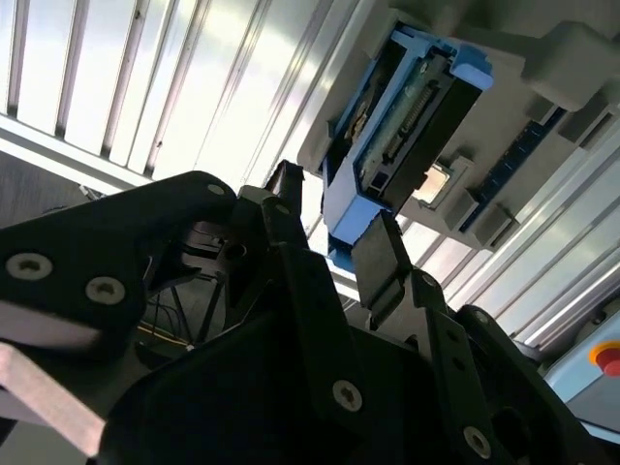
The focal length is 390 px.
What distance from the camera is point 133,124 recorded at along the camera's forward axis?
330 mm

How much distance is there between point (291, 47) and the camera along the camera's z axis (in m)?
0.295

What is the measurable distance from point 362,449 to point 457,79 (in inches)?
5.80

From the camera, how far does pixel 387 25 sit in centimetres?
25.2

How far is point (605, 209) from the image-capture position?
0.361 m

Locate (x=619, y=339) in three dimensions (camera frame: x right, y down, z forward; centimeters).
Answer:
(32.4, 11.3, 39.5)

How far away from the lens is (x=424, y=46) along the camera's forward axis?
0.176 metres

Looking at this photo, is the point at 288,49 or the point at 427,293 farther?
the point at 288,49

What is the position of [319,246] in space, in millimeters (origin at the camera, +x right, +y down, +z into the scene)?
(11, 16, 391)

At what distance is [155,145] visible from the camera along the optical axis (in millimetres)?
343

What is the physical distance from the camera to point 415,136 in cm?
17.1

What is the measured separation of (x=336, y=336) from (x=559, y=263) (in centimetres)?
41.0

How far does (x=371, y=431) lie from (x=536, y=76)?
173 millimetres

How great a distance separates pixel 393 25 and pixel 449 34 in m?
0.057

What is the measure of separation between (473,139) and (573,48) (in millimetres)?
163

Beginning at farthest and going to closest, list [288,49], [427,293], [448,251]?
[448,251], [288,49], [427,293]

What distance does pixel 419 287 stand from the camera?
11.6 centimetres

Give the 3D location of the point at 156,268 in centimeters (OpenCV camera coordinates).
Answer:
(-3.6, 0.9, 9.2)

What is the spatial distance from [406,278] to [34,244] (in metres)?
0.097

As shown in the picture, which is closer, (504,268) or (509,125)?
(509,125)

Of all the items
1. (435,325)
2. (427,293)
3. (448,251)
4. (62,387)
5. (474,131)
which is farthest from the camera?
(448,251)

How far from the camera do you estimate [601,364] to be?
39.7 centimetres

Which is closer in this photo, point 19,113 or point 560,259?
point 19,113
